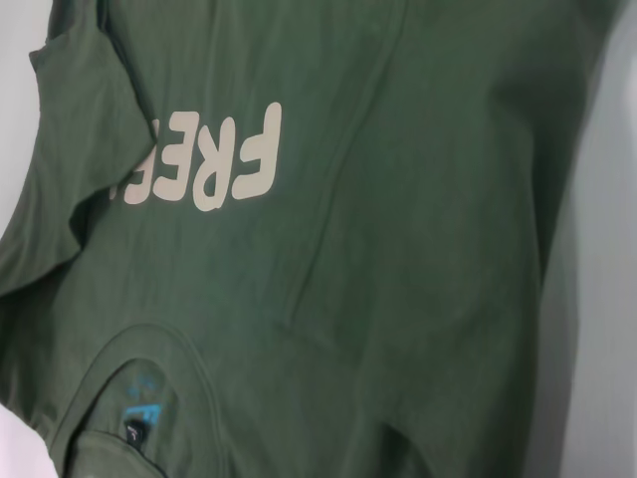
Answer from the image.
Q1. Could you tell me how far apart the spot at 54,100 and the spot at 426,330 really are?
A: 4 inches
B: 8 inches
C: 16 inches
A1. C

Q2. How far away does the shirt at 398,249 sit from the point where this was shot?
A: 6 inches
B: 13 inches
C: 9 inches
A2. C

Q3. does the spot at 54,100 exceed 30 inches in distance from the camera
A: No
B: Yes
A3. A

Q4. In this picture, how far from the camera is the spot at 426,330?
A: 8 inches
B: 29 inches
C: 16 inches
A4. A

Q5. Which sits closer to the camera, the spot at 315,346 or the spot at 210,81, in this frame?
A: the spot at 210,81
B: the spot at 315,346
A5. B

